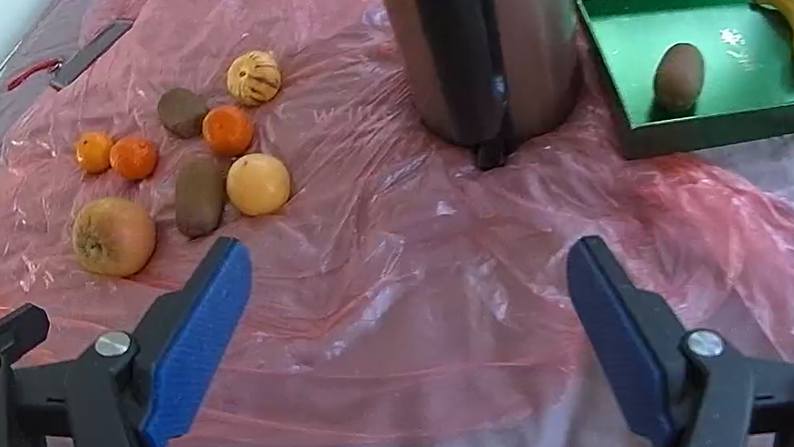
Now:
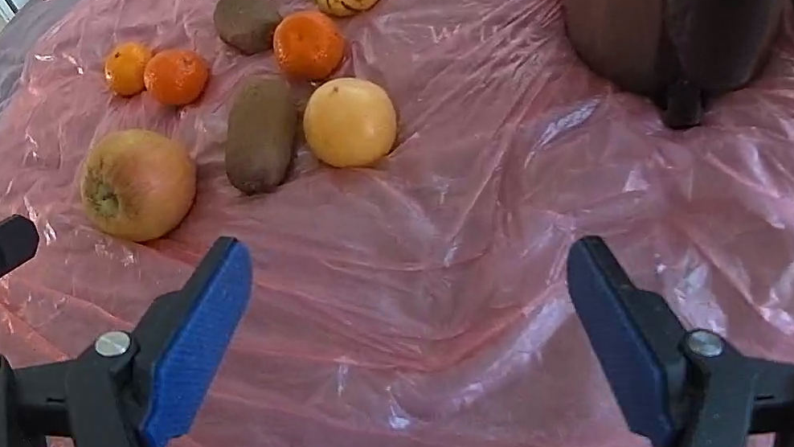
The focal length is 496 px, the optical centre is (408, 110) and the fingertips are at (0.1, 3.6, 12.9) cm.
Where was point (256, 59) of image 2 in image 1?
[192, 142]
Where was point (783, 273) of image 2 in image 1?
[548, 261]
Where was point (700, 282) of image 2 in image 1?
[488, 271]
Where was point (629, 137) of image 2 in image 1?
[441, 179]
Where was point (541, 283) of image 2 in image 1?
[377, 277]
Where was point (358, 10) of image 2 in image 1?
[262, 101]
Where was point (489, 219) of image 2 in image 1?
[348, 241]
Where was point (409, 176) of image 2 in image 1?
[298, 217]
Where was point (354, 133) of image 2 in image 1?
[260, 191]
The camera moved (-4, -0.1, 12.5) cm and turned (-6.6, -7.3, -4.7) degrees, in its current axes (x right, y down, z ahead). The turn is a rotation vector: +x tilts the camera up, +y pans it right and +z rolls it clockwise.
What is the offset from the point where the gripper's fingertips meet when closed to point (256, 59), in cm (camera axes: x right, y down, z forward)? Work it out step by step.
Same point in image 1: (192, 142)
Lens distortion: too large to triangulate
Depth by eye ≈ 34.1 cm
Right of the camera ≈ -10.8 cm
Down from the camera ≈ -3.6 cm
From the fingertips = (right, down, depth) - fingertips = (-10.8, -3.6, 34.1) - (0.1, 3.6, 12.9) = (-10.9, -7.2, 21.2) cm
Would closing now pinch that exact spot? no
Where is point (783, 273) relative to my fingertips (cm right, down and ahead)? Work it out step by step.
Same point in image 1: (548, 261)
Lens distortion: too large to triangulate
Depth by eye ≈ 15.3 cm
Right of the camera ≈ 15.5 cm
Down from the camera ≈ 6.7 cm
From the fingertips = (right, down, depth) - fingertips = (15.5, 6.7, 15.3) - (0.1, 3.6, 12.9) = (15.4, 3.1, 2.4) cm
Would closing now pinch that exact spot? no
